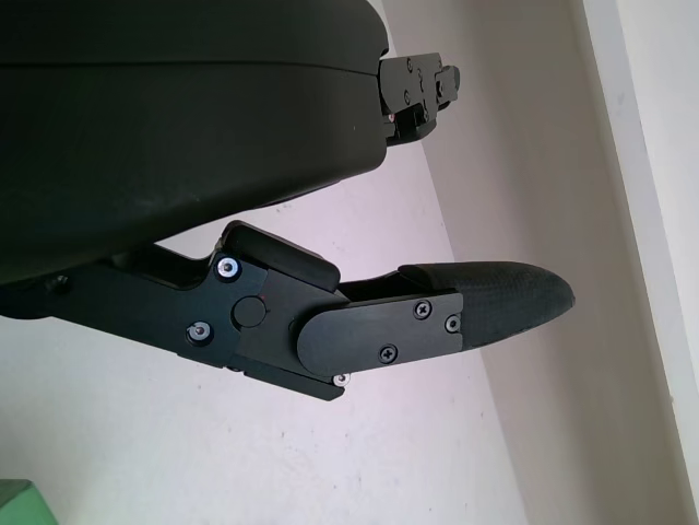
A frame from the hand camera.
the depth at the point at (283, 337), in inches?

3.3 inches.

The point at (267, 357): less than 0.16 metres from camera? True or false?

True.

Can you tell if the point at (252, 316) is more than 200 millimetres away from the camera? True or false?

False.

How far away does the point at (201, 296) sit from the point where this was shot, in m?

0.076 metres.

